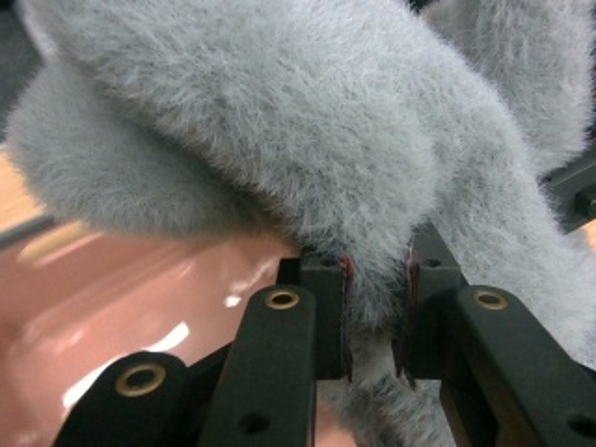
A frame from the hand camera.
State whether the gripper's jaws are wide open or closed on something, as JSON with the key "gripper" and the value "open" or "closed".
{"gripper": "closed"}
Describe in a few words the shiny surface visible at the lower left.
Glossy and pink
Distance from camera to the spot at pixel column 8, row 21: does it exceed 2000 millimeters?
no
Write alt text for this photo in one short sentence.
A black gripper pinches a soft, fuzzy grey item above a glossy pink surface.
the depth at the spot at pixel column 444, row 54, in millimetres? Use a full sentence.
The spot at pixel column 444, row 54 lies at roughly 90 millimeters from the camera.
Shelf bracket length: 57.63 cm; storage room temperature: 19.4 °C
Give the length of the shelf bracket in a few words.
57.63 cm
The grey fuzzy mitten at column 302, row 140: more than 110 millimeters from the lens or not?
no
